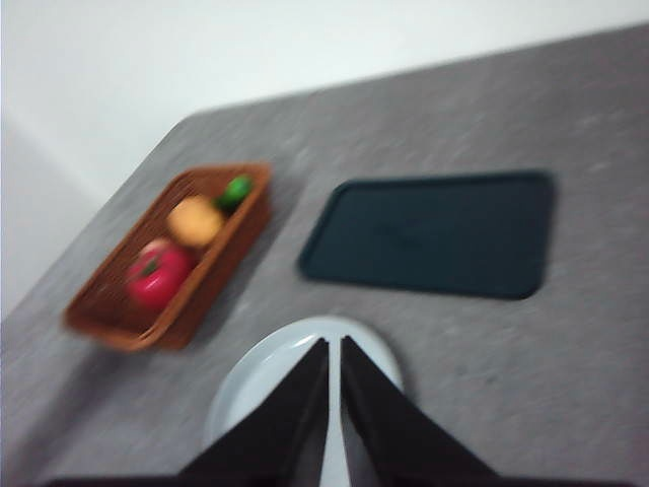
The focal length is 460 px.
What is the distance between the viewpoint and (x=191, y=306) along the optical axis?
527mm

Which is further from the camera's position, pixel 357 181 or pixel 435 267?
pixel 357 181

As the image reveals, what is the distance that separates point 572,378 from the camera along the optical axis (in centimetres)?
34.0

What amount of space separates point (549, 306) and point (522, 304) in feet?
0.068

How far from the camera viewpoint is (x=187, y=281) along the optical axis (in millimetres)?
511

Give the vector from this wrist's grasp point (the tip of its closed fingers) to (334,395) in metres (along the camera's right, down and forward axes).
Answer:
(0.000, 0.107, 0.286)

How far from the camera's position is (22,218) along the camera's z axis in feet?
3.527

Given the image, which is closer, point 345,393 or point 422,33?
point 345,393

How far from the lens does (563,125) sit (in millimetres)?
520

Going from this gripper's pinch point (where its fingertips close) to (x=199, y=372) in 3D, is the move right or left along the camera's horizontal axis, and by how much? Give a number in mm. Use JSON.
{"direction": "left", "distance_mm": 147}

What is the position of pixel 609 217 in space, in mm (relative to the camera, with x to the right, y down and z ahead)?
(251, -22, 417)

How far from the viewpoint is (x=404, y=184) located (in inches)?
22.09

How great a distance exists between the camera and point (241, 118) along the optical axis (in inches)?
35.93

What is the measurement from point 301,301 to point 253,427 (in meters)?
0.431

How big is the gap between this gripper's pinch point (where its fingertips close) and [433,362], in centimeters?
29.4

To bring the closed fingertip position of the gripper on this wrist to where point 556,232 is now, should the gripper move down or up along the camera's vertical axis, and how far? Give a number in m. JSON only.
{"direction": "up", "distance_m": 0.038}

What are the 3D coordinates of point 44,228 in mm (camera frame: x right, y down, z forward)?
(-698, -32, 1112)

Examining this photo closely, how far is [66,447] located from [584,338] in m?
0.538

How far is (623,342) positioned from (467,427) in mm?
132

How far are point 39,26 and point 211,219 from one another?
718mm

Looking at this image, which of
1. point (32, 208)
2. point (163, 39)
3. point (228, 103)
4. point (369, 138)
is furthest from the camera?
point (32, 208)

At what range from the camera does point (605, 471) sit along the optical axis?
29.5 cm

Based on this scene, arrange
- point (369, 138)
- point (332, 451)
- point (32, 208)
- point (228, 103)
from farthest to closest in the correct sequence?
point (32, 208) → point (228, 103) → point (369, 138) → point (332, 451)

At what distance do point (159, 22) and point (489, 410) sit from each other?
2.835ft

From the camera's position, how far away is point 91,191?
1.208m

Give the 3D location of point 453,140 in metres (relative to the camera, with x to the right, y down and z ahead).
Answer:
(0.154, -0.129, 0.582)

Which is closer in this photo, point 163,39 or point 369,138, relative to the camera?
point 369,138
